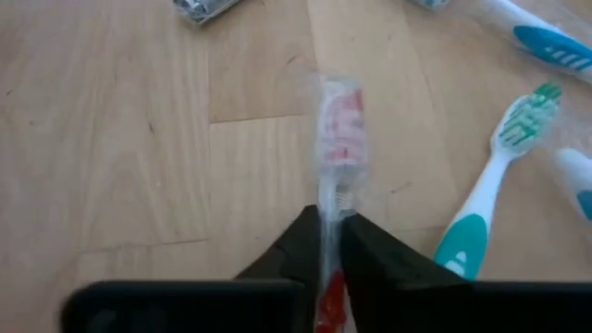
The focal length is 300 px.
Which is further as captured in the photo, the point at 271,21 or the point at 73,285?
the point at 271,21

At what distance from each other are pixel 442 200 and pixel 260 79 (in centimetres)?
7.0

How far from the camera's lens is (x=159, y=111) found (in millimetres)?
94

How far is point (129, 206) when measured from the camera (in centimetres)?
8.6

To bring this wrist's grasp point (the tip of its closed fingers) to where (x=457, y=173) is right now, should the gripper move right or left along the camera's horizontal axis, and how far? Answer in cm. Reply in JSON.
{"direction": "right", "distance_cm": 4.0}

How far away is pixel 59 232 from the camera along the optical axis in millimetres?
84

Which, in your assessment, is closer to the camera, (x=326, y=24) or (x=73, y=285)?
(x=73, y=285)

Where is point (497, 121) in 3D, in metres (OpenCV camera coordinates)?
(0.067, -0.015, 0.099)

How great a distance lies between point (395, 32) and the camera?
0.104 meters

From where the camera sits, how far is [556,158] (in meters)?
0.098

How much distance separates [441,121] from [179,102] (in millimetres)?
85

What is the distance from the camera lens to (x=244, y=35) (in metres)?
0.102

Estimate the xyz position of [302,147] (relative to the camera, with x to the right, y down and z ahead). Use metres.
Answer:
(0.002, -0.006, 0.095)

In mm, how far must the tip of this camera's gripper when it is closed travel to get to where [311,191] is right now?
22

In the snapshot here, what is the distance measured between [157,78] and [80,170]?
0.036 meters

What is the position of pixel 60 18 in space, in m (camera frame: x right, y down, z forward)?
(-0.080, -0.050, 0.099)

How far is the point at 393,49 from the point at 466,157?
44mm

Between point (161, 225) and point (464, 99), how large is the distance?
10.4 centimetres

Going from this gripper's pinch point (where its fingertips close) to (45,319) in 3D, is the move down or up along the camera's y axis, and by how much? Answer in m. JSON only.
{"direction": "down", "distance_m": 0.022}

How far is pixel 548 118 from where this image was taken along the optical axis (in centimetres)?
10.1

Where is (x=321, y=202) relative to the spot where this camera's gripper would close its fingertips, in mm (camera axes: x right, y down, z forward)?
(-3, -8, -19)

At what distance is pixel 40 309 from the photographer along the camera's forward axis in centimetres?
7.9

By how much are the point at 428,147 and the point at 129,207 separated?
0.093 m

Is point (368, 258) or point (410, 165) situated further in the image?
point (410, 165)

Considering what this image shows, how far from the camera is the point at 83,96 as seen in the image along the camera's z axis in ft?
0.306
